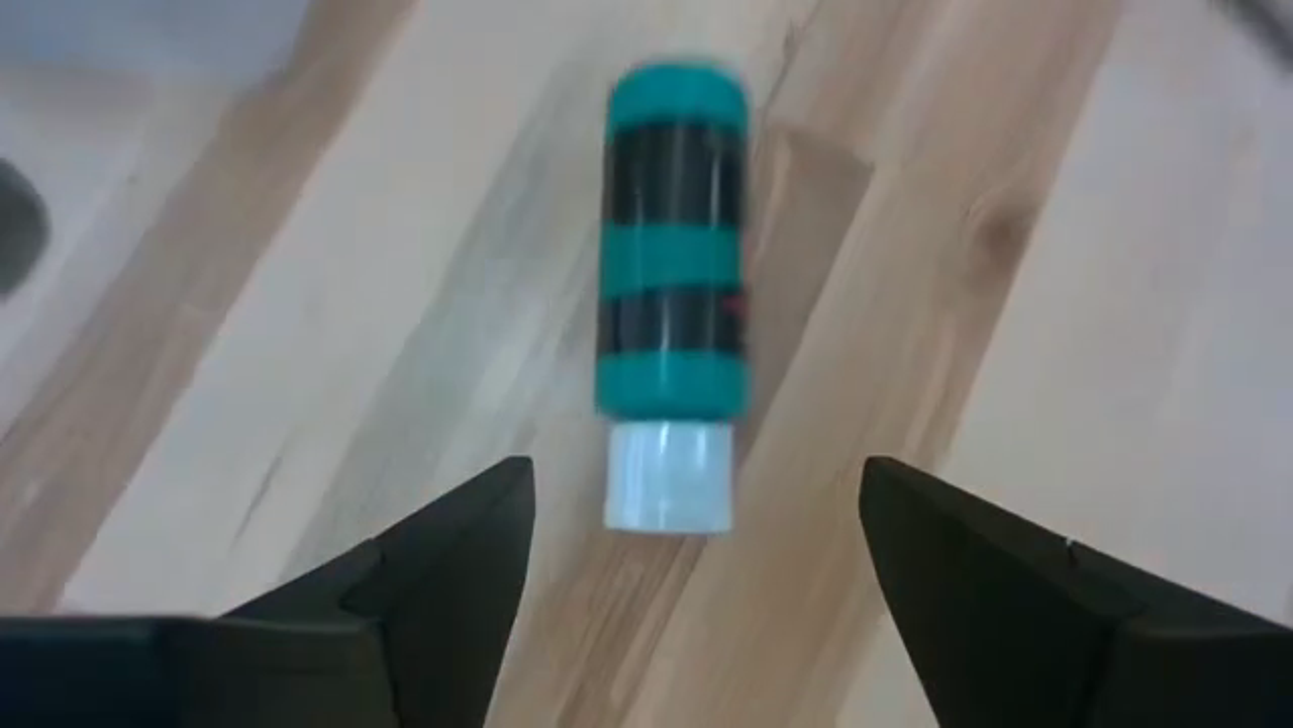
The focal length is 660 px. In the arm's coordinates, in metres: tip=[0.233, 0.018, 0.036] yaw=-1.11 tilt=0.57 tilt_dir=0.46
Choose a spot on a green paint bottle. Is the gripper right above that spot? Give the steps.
Green paint bottle: at (673, 344)
Spot straight below the gripper: (702, 489)
Offset right in the picture ≈ -0.005 m
Offset up in the picture ≈ 0.027 m
Picture right, in the arm's axes = (cos(yaw), sin(yaw)) = (cos(-1.11), sin(-1.11)) = (0.445, -0.896)
Picture up, in the arm's axes = (-sin(yaw), cos(yaw)) = (0.896, 0.445)
Move = offset right · picture right + offset up · picture up = -0.005 · (0.445, -0.896) + 0.027 · (0.896, 0.445) = (0.022, 0.016) m
New position = tip + move = (0.233, 0.018) + (0.022, 0.016) = (0.255, 0.034) m
Length of the move = √(0.022² + 0.016²) = 0.027 m
Lined up (within 0.02 m)? 0.027 ≥ 0.02, so no
